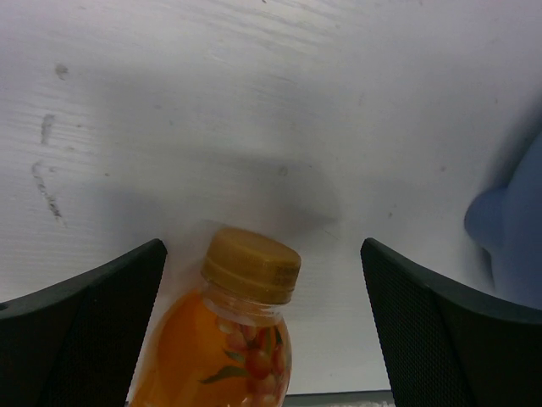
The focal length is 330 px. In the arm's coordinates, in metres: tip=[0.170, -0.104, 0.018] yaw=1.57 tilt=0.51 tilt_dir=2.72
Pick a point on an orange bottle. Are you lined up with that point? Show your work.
Orange bottle: at (229, 348)
Where the gripper would land: (258, 260)
Gap right in the image ~ -0.018 m
Gap up in the image ~ -0.017 m
Image right, in the arm's axes = (cos(yaw), sin(yaw)) = (cos(1.57), sin(1.57)) = (0.001, 1.000)
Image up, in the arm's axes = (-sin(yaw), cos(yaw)) = (-1.000, 0.001)
Move = gap right * image right + gap up * image up = -0.018 * (0.001, 1.000) + (-0.017) * (-1.000, 0.001) = (0.017, -0.018) m
Goal = tip + move = (0.170, -0.104) + (0.017, -0.018) = (0.187, -0.122) m
Length of the move = sqrt(0.017**2 + (-0.018)**2) = 0.025 m
Lined up (within 0.02 m)? 0.025 >= 0.02, so no
